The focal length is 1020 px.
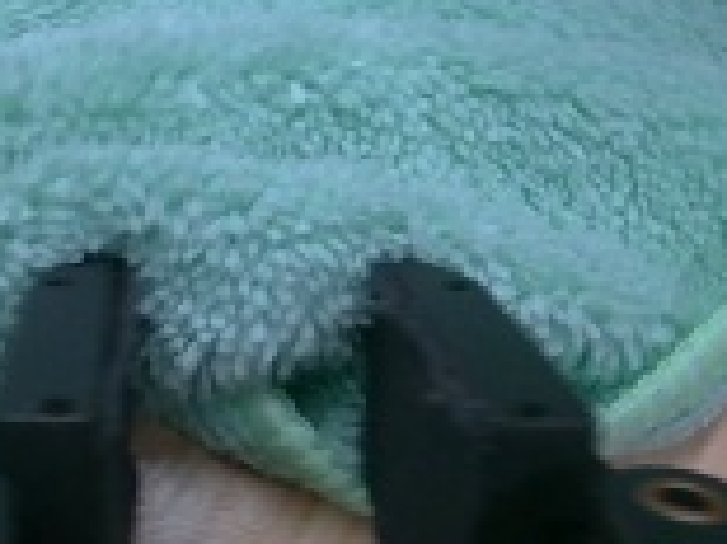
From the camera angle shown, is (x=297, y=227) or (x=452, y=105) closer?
(x=297, y=227)

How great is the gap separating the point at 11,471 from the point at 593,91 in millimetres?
92

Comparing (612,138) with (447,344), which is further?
(612,138)

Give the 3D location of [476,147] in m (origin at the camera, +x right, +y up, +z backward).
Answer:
(0.012, 0.014, -0.123)

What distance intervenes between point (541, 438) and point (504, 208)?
1.77 inches

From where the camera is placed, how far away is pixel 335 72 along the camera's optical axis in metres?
0.122

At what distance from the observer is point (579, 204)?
0.123 meters

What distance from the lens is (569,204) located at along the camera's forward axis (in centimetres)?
12.2

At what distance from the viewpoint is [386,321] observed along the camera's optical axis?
3.76 inches

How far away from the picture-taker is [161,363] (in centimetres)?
9.7

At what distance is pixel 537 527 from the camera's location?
0.254 feet

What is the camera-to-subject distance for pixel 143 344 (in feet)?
0.314

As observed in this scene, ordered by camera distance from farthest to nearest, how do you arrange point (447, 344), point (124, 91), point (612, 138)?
point (612, 138), point (124, 91), point (447, 344)

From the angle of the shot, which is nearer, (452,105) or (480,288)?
(480,288)

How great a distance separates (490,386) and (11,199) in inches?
1.98

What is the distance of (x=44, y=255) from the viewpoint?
0.097 m

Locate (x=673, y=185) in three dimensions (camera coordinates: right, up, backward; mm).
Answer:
(36, 10, -129)

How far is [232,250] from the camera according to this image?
101mm

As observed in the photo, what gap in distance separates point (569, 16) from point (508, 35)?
0.014 metres

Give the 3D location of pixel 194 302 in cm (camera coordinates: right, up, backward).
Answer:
(-1.7, -0.3, -9.8)

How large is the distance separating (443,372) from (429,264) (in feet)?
0.074

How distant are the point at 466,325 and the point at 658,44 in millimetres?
77

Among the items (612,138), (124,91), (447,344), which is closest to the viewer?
(447,344)
